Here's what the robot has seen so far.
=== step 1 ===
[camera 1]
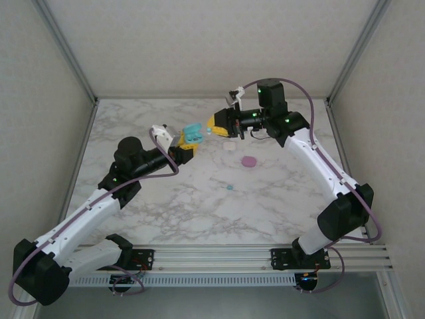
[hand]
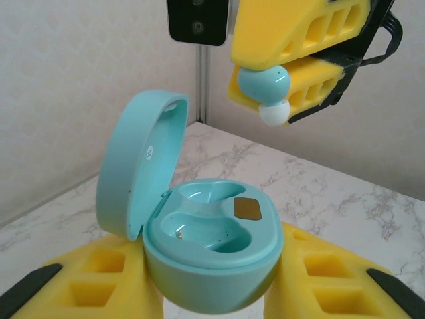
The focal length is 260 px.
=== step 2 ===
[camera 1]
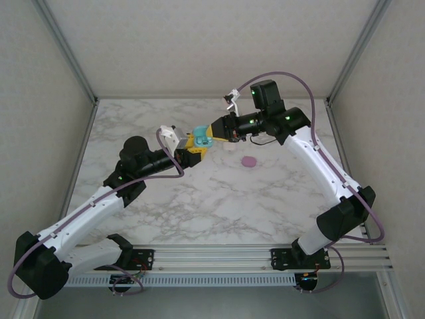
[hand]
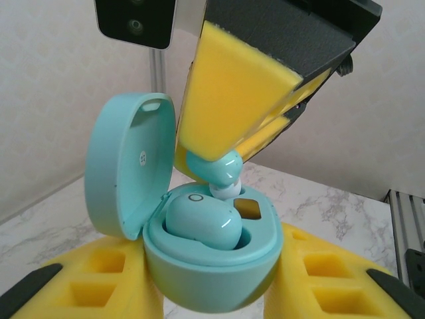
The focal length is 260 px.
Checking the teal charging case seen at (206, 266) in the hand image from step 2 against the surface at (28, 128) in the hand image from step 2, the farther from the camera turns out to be the surface at (28, 128) in the hand image from step 2.
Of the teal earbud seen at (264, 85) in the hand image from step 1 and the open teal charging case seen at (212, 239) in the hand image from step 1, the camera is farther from the teal earbud.
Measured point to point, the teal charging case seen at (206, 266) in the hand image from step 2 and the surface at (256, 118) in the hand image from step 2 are 1.8 in apart.
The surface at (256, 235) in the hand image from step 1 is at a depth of 2.7 in.
